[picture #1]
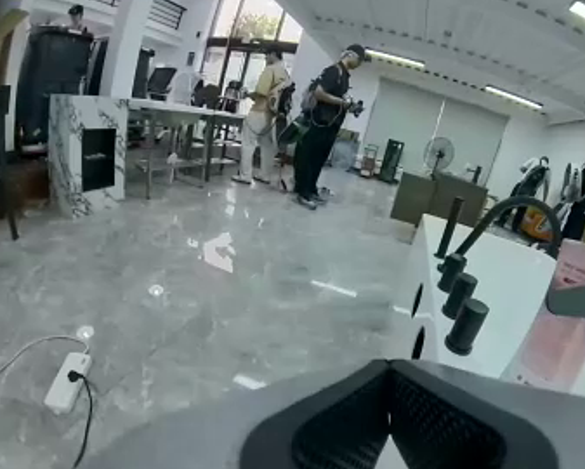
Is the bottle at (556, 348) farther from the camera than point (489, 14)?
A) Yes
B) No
B) No
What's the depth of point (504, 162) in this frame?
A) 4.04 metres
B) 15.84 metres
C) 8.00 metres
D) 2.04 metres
A) 4.04 metres
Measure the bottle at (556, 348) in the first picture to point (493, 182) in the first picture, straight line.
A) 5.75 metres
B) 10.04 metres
A) 5.75 metres
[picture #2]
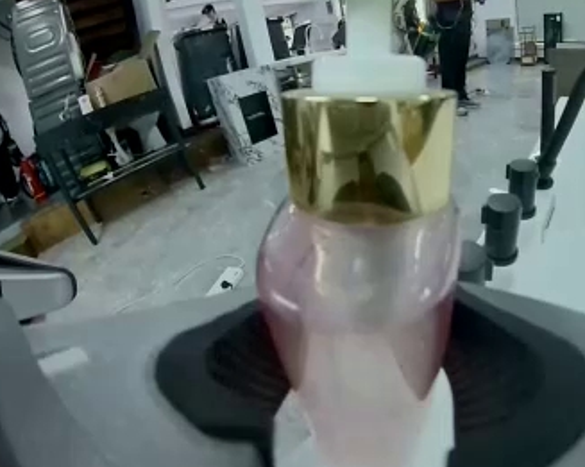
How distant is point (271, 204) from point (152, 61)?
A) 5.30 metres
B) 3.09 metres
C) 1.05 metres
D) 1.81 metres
D) 1.81 metres
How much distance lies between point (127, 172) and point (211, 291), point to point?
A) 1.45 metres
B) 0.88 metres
A) 1.45 metres
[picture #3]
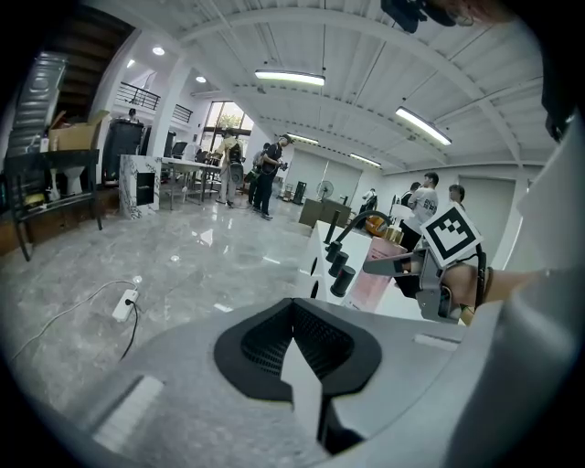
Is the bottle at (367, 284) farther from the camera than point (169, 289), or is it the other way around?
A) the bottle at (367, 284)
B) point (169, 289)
B) point (169, 289)
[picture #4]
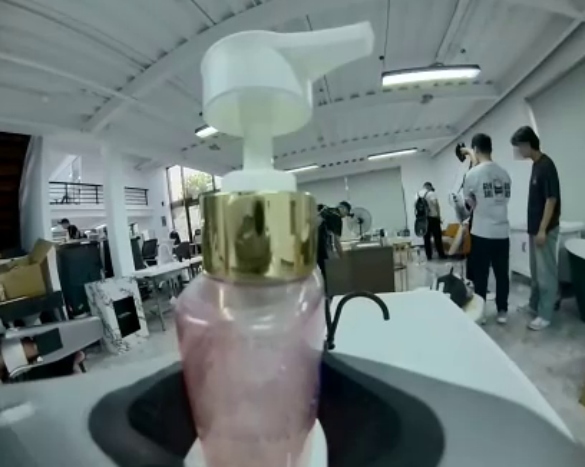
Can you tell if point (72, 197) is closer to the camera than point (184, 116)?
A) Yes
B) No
B) No
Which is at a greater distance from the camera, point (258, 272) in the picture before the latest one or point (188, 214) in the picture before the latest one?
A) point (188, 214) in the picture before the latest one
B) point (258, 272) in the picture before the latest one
A) point (188, 214) in the picture before the latest one
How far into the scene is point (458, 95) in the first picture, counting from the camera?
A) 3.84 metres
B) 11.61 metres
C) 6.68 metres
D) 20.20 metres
A) 3.84 metres
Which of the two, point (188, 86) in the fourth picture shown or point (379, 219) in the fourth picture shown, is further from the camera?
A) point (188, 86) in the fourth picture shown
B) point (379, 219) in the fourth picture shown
B) point (379, 219) in the fourth picture shown
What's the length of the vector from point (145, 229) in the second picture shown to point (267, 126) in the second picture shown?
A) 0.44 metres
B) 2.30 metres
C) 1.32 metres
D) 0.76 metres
C) 1.32 metres
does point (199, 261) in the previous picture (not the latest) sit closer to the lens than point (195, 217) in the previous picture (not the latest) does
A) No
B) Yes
B) Yes
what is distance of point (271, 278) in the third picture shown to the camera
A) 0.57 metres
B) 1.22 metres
B) 1.22 metres
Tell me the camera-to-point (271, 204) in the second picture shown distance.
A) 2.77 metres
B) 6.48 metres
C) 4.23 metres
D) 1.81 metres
D) 1.81 metres
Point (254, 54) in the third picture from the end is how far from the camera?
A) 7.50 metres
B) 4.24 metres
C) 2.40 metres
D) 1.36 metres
C) 2.40 metres
